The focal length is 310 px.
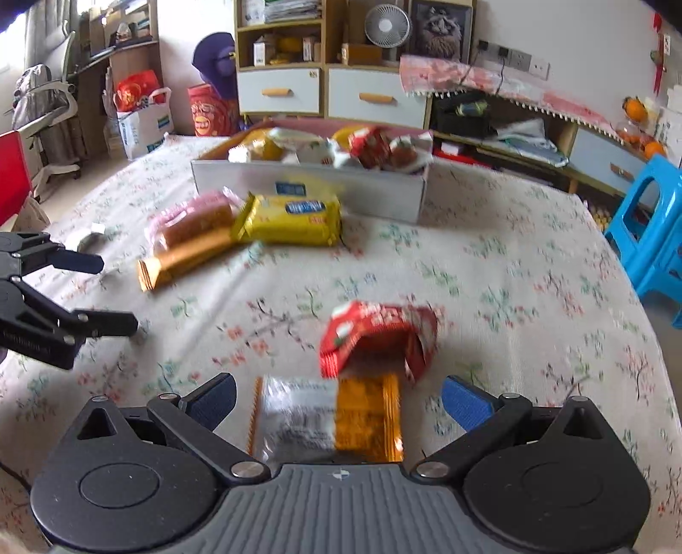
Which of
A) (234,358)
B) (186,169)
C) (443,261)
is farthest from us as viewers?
(186,169)

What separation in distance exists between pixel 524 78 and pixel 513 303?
1282 mm

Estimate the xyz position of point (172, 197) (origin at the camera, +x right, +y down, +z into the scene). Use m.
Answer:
(-0.210, -0.129, 0.336)

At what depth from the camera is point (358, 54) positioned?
2.820ft

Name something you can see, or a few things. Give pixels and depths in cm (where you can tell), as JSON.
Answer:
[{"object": "orange-and-clear wrapper", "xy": [327, 420]}, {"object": "red pouch", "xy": [377, 332], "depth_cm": 15.6}]

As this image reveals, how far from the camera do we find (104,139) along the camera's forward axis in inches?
55.77

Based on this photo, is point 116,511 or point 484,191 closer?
point 116,511

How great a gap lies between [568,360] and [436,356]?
0.103 m

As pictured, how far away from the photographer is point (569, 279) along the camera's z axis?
24.3cm

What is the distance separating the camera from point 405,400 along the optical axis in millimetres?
162

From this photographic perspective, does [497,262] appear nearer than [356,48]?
Yes

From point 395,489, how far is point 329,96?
1.224 metres

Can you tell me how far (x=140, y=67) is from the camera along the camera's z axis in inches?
46.79

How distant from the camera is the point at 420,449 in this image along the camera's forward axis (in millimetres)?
142

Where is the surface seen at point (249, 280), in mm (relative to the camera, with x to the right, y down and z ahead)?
(-67, -15, 222)

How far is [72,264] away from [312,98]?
1097 mm

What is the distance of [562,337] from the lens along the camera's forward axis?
0.636 feet

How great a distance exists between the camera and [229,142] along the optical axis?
35.1 cm
